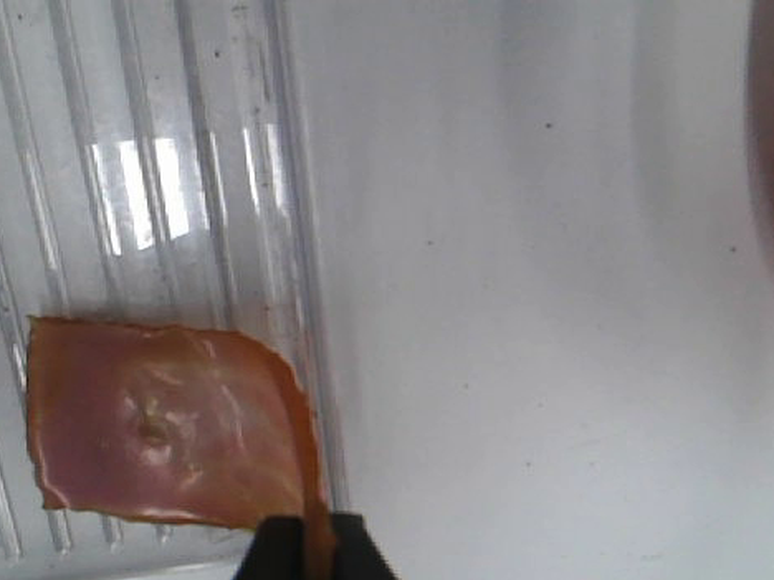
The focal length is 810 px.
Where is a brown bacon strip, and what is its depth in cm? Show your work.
Location: (169, 442)
Edges: (168, 522), (182, 327)
Apparent size = sqrt((182 - 168)^2 + (522 - 327)^2) = 196 px
Physical size: about 4.0 cm
Distance = focal length * physical size / apparent size = 810 * 4.0 / 196 = 16.5 cm
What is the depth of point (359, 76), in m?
0.155
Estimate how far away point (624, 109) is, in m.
0.159
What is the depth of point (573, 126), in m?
0.160
